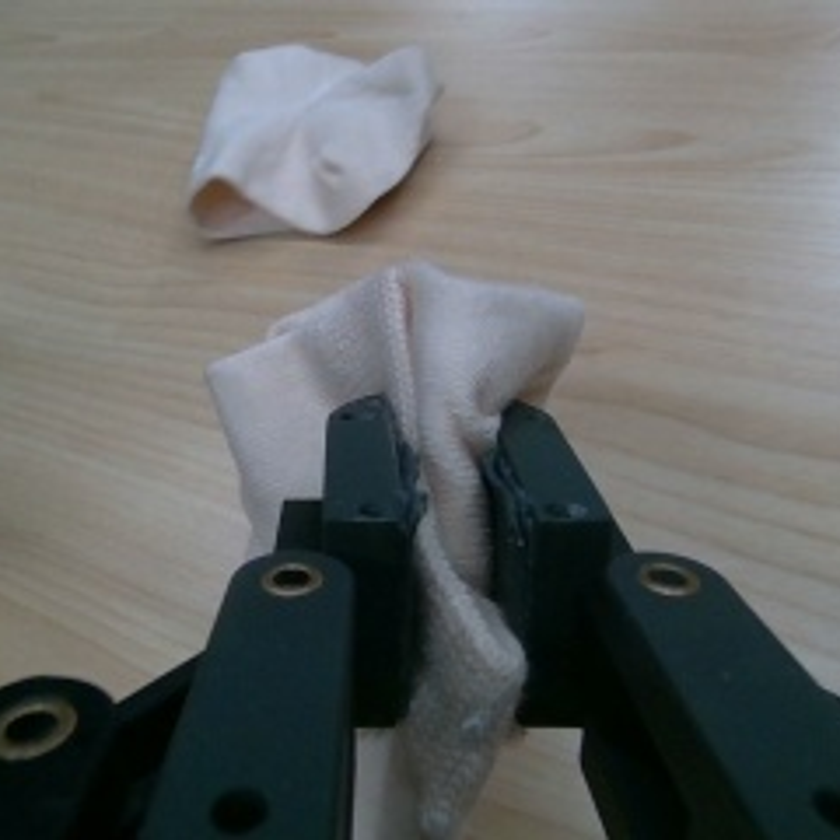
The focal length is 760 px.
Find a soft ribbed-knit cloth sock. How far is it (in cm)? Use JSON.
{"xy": [316, 141], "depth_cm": 25.6}
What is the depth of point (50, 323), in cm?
26.3
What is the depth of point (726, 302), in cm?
20.0
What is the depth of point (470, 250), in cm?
23.5
